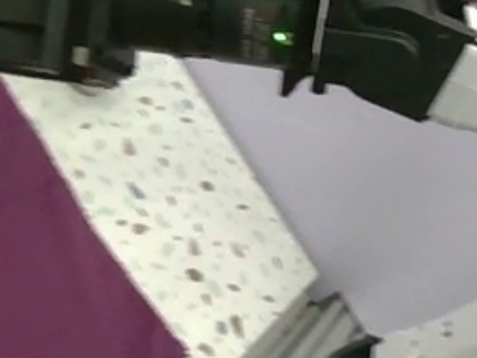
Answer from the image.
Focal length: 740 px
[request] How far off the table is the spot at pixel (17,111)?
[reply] 0.0 centimeters
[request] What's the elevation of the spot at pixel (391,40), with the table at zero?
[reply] 32.3 centimeters
